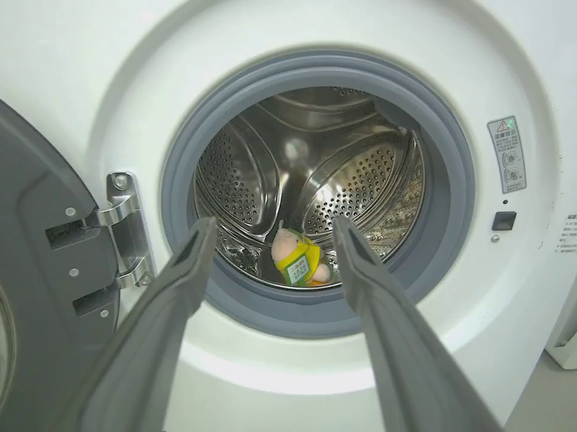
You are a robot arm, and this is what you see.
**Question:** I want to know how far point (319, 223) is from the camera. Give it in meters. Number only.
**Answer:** 0.769

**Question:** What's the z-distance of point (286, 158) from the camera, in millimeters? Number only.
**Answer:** 696

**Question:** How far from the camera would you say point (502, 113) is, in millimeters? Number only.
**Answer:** 280

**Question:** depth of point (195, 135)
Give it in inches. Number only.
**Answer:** 11.2

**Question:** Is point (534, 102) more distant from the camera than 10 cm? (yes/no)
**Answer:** Yes

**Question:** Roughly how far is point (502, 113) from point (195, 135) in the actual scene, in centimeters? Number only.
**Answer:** 29.7

